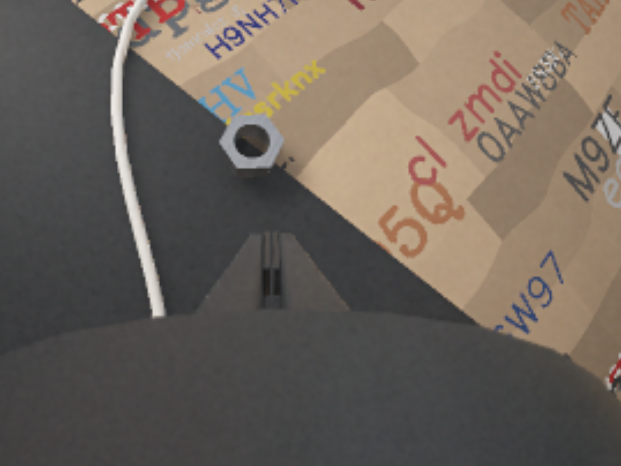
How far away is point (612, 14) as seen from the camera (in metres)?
0.311

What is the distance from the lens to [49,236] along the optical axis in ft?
0.677

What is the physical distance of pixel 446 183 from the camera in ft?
0.823

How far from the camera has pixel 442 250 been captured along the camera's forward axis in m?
0.243

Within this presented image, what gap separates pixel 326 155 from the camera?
24.1 centimetres

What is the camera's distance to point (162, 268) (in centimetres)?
21.4

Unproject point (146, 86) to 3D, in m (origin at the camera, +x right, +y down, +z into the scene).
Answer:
(-0.081, -0.071, 0.229)

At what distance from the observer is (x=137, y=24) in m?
0.236

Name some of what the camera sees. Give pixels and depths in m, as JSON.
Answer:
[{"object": "nut", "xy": [250, 130], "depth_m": 0.228}]

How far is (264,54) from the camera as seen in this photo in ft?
0.808
